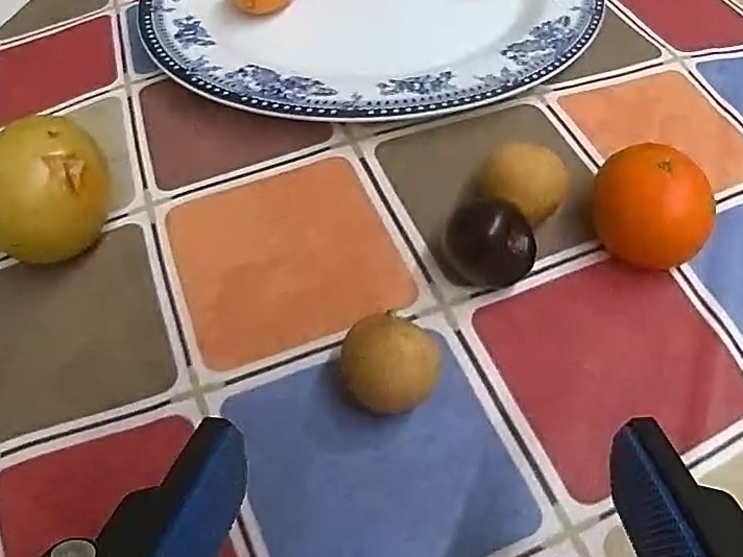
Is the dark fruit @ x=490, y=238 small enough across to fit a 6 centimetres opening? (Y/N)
Y.
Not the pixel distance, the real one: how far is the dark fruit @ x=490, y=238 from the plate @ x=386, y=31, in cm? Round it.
13 centimetres or so.
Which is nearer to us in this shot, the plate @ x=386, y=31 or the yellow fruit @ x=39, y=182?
The yellow fruit is closer.
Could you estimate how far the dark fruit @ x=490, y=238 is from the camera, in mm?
That's 178 millimetres.
